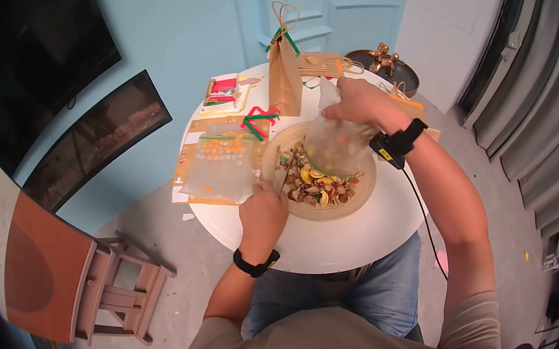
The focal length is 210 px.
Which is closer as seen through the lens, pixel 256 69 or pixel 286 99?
pixel 286 99

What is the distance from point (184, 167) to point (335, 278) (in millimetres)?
796

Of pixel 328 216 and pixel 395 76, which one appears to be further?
pixel 395 76

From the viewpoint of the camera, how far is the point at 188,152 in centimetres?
64.8

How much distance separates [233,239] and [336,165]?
1.008ft

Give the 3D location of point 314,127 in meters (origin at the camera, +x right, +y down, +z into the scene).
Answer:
(0.079, -0.105, 0.461)

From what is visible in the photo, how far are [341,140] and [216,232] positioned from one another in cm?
37.6

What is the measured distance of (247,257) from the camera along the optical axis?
1.260ft

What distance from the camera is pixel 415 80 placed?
40.85 inches

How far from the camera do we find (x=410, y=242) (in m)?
0.533

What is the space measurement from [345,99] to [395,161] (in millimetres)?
136

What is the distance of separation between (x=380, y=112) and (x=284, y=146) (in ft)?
1.122

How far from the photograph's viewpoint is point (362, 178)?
51.4 centimetres

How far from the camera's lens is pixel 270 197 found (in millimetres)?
414

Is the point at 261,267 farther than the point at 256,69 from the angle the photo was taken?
No

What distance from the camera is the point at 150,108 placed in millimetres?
908

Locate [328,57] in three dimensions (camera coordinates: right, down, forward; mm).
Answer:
(218, -538, 850)

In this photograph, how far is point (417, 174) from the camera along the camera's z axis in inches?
10.86

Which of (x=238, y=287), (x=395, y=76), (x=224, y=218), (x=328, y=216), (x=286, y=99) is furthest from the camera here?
(x=395, y=76)

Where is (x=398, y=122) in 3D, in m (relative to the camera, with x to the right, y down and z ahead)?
(0.169, -0.074, 0.260)

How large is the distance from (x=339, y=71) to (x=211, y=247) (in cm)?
110.0

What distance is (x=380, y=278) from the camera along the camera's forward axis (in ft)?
1.710

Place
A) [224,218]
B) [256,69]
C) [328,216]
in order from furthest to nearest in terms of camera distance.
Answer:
[256,69], [224,218], [328,216]
